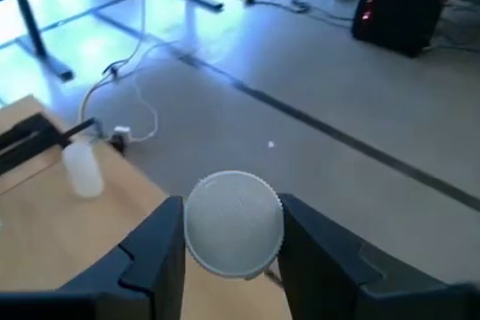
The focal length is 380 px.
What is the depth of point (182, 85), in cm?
232.5
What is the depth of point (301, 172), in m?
1.77
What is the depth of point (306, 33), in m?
2.72
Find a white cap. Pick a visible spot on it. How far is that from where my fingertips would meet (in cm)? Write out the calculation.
Where the fingertips would meet: pixel (233, 210), depth ≈ 10.9 cm
White cap: pixel (232, 222), depth ≈ 9.5 cm
Ahead = object depth - fingertip depth = 9.5 - 10.9 = -1.4 cm
Right of the fingertips ≈ -0.1 cm
Down from the fingertips ≈ 0.1 cm
Straight-line distance = √(ahead² + right² + down²) = √((-1.4)² + (-0.1)² + 0.1²) = 1.4 cm
